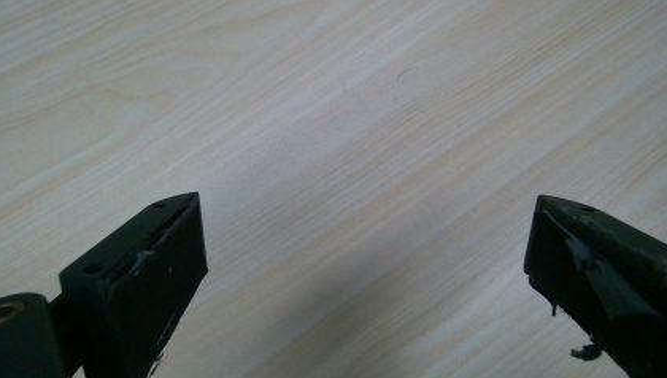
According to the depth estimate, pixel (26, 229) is 0.157 m from the camera.
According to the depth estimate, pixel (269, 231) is 0.159 m from the camera.
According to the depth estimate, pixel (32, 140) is 0.169 m from the camera.
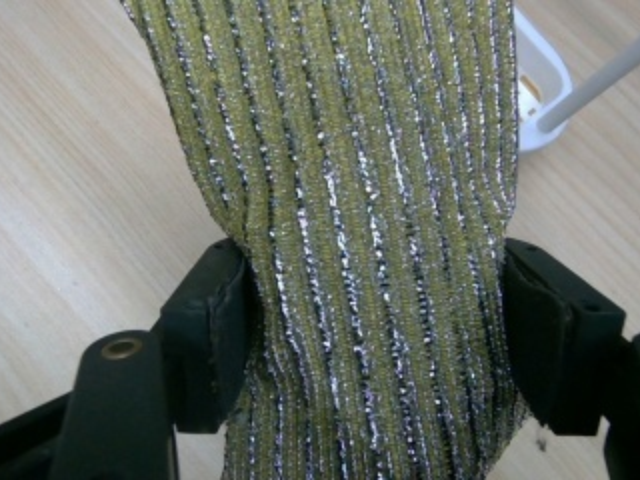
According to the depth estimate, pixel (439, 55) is 0.079 m from the camera.
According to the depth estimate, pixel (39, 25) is 0.200 m from the camera.
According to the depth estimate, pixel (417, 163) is 0.081 m from the camera.
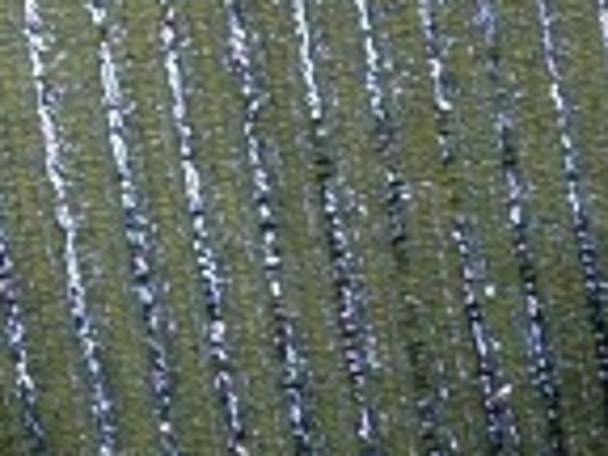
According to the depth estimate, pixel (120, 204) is 0.083 m from the camera.
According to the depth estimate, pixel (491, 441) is 0.090 m from the camera.
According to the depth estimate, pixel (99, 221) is 0.083 m from the camera.
